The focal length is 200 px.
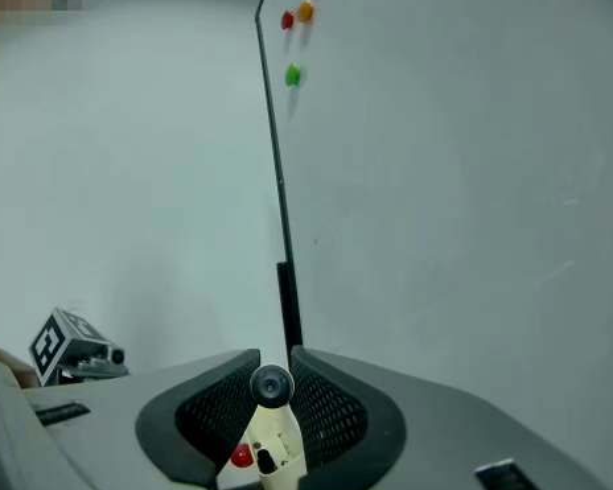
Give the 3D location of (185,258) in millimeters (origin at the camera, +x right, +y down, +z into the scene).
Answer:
(-401, 44, 589)

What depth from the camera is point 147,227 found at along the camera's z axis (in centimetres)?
53.3

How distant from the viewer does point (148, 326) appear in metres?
0.504

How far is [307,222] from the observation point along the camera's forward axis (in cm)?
22.6

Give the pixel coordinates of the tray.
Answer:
(279, 473)

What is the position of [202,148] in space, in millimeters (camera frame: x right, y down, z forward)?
(-380, -366, 642)

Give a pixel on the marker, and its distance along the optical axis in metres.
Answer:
[271,387], 0.084 metres

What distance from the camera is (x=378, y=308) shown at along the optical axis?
140mm

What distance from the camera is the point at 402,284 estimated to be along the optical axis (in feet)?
0.398

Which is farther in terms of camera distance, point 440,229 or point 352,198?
point 352,198

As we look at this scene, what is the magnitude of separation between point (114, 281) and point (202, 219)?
369 millimetres

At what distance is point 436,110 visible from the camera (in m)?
0.085

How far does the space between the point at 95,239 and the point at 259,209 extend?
593 mm

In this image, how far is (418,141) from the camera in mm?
100

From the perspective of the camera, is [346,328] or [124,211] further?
[124,211]

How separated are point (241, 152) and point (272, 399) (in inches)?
31.73

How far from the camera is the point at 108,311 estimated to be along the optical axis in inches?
17.44

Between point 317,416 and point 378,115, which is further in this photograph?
point 378,115

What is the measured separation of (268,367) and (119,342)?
2.414 feet
